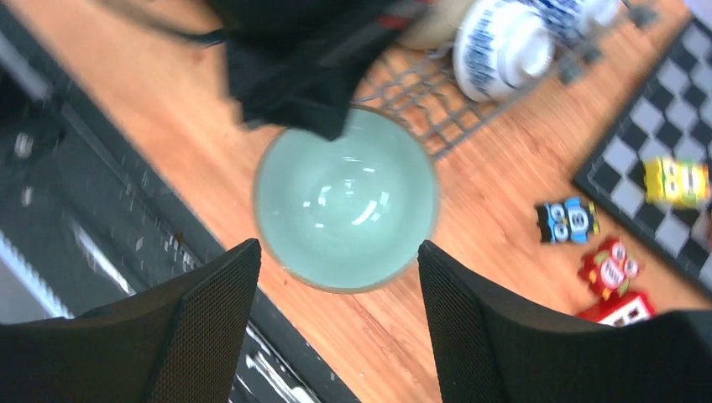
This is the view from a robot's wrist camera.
Give the along-axis distance from the fingertip plane to the pale green bowl seen at column 347, row 196. Answer in mm. Tell me briefly. Answer: Roughly 87mm ahead of the tips.
For this frame, decide whether the end effector is aligned with the pale green bowl seen at column 347, row 196 to within 40mm. (yes/no) Answer: no
